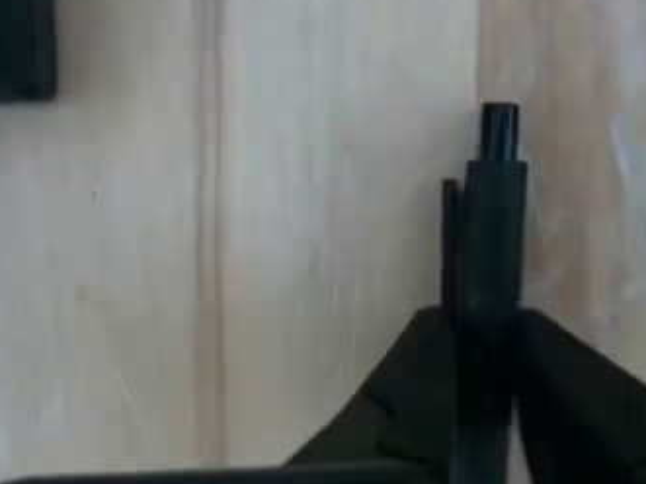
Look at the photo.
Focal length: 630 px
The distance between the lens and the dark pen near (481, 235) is 3 inches.
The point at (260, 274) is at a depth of 4 inches.
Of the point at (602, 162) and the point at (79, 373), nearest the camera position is the point at (602, 162).
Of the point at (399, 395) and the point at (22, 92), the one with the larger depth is the point at (22, 92).
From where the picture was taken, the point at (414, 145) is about 3 inches away.
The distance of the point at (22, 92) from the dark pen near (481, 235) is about 3 inches.
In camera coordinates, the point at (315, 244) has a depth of 4 inches.
